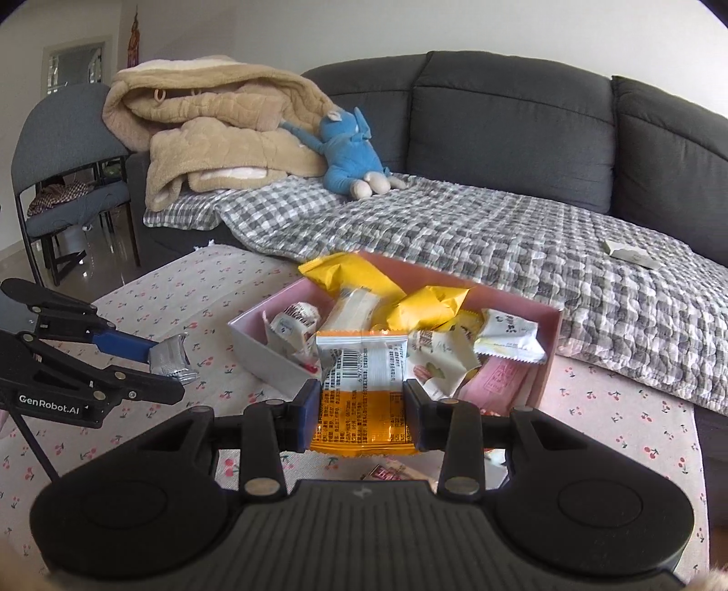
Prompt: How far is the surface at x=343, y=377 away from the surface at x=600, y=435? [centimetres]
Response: 23.2 cm

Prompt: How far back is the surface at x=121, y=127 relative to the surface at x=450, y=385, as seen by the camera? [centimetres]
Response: 50.8 cm

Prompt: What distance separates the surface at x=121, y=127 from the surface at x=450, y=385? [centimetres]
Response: 113.2 cm

